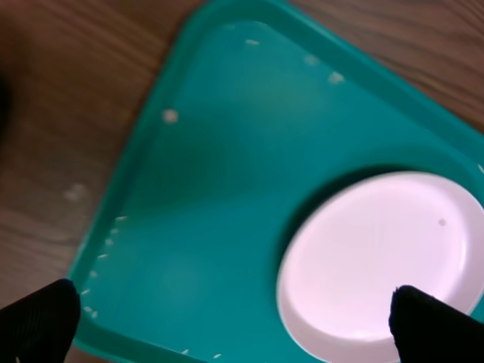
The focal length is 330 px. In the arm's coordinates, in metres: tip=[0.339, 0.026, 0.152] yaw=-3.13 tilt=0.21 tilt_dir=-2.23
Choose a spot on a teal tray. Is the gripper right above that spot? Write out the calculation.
Teal tray: at (215, 182)
Where the gripper would land: (207, 167)
Error right in the image ≈ 0.005 m
Error up in the image ≈ -0.012 m
Image right, in the arm's axes = (cos(yaw), sin(yaw)) = (cos(-3.13), sin(-3.13)) = (-1.000, -0.012)
Image up, in the arm's axes = (-sin(yaw), cos(yaw)) = (0.012, -1.000)
Move = error right × image right + error up × image up = 0.005 × (-1.000, -0.012) + (-0.012) × (0.012, -1.000) = (-0.005, 0.012) m
Target = tip + move = (0.339, 0.026) + (-0.005, 0.012) = (0.334, 0.038) m
Length of the move = √((-0.005)² + 0.012²) = 0.013 m
Lined up (within 0.02 m)? 0.013 < 0.02, so yes
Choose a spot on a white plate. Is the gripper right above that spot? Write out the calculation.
White plate: at (386, 262)
Where the gripper would land: (207, 167)
Error right in the image ≈ 0.156 m
Error up in the image ≈ -0.090 m
Image right, in the arm's axes = (cos(yaw), sin(yaw)) = (cos(-3.13), sin(-3.13)) = (-1.000, -0.012)
Image up, in the arm's axes = (-sin(yaw), cos(yaw)) = (0.012, -1.000)
Move = error right × image right + error up × image up = 0.156 × (-1.000, -0.012) + (-0.090) × (0.012, -1.000) = (-0.157, 0.088) m
Target = tip + move = (0.339, 0.026) + (-0.157, 0.088) = (0.182, 0.114) m
Length of the move = √((-0.157)² + 0.088²) = 0.180 m
Lined up (within 0.02 m)? 0.180 ≥ 0.02, so no
